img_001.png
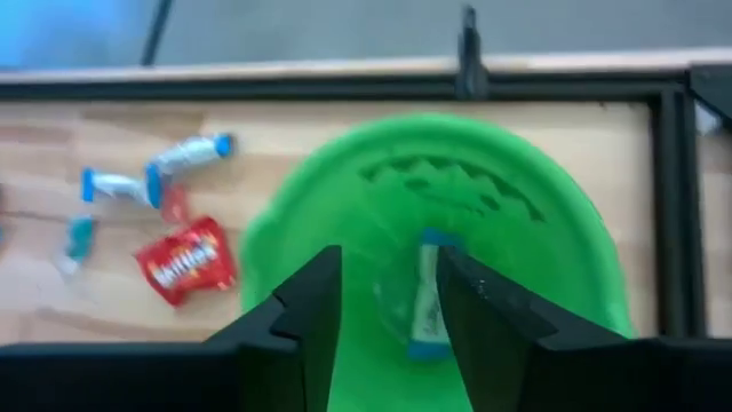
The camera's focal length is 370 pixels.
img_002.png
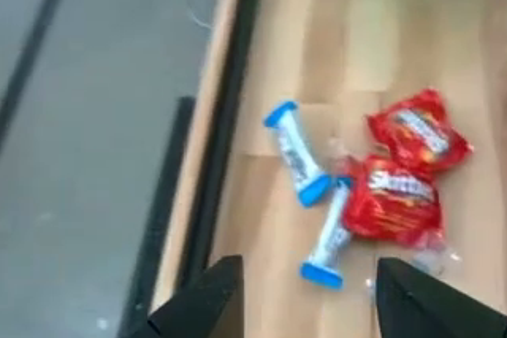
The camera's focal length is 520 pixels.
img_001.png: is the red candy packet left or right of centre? Left.
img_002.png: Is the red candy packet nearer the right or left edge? Right.
